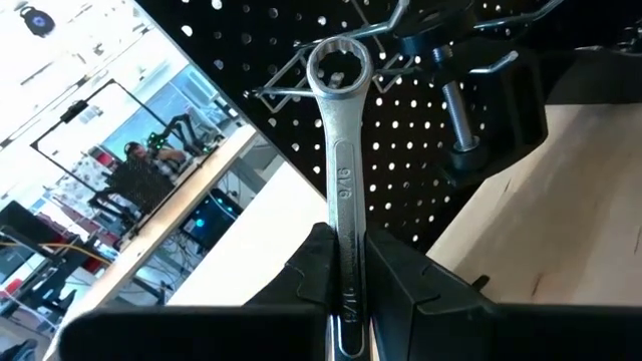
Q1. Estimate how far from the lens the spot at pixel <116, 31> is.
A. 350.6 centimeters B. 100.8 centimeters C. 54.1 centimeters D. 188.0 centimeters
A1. A.

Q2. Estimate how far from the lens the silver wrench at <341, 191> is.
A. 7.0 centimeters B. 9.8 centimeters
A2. B.

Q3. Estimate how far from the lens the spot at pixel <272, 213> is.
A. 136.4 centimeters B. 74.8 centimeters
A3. B.

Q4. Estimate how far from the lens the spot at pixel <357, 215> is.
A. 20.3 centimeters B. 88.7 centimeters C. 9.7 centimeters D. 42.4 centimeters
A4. C.

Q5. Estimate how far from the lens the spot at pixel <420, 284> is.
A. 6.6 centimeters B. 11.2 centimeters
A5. A.

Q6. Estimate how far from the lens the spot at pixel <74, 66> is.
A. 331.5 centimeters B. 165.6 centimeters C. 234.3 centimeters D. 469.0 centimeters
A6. A.

